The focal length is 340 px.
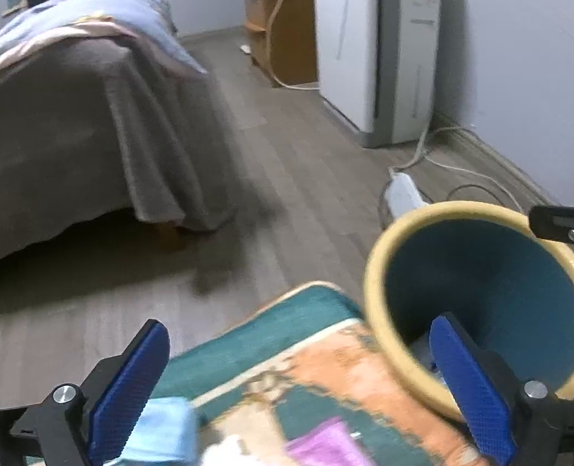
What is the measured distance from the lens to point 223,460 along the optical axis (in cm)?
20.8

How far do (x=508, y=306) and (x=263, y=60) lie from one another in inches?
55.77

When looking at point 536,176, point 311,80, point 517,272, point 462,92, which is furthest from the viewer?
point 311,80

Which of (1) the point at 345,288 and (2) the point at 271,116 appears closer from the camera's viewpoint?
(1) the point at 345,288

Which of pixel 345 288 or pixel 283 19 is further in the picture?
pixel 283 19

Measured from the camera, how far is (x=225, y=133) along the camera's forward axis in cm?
111.5

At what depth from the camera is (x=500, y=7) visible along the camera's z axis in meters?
0.57

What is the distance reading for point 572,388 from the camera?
0.18 metres

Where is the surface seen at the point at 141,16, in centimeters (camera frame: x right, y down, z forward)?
(-27.7, -40.0, 49.9)

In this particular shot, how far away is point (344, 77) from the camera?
0.96 meters

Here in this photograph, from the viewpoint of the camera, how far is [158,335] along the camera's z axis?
10.2 cm

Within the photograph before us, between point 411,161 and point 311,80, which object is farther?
point 311,80

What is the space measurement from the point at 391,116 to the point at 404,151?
0.11 m

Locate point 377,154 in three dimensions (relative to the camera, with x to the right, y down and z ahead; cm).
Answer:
(26.1, -23.0, 95.3)

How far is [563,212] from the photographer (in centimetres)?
12.6

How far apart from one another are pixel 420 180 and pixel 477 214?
0.52 meters

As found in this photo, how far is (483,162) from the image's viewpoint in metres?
0.84

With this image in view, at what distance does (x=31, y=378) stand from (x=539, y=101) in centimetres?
124.7

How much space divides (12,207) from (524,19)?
1.18 metres

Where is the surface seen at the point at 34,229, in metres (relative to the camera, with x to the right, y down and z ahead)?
(-0.520, -0.004, 0.560)

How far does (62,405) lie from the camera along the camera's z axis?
0.06 m

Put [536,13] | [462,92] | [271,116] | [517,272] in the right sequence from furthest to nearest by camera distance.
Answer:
1. [271,116]
2. [462,92]
3. [536,13]
4. [517,272]

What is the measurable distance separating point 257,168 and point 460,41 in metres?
0.69
